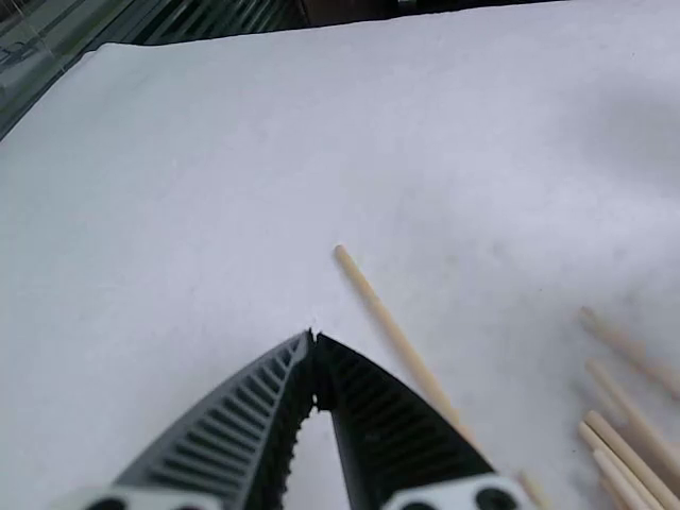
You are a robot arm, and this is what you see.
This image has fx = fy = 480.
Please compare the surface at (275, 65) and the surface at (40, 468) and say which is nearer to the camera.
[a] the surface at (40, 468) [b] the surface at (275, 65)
a
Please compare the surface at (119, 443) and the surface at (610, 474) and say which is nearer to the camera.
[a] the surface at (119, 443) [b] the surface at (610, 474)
b
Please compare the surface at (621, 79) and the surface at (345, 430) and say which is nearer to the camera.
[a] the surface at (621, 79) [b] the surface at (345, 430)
b
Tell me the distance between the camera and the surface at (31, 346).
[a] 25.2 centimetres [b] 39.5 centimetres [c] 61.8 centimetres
a
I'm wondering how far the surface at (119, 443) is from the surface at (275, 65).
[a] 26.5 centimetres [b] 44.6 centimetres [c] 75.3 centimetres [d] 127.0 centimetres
a
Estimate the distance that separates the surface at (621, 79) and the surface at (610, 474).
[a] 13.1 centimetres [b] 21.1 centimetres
b
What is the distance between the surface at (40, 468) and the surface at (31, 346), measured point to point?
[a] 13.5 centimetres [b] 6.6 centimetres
b
